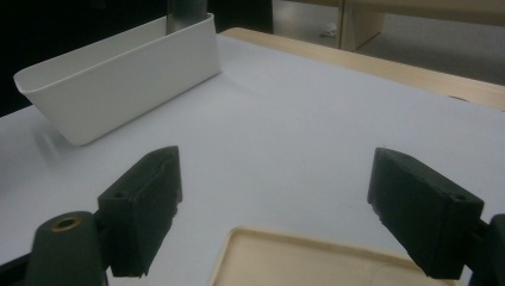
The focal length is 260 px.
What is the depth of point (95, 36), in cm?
85.8
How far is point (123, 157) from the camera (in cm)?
32.8
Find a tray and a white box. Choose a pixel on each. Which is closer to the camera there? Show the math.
Tray: at (267, 257), depth ≈ 21.0 cm
White box: at (103, 84), depth ≈ 33.3 cm
Comparison: 21.0 < 33.3
Closer to the camera: tray
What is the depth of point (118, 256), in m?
0.066
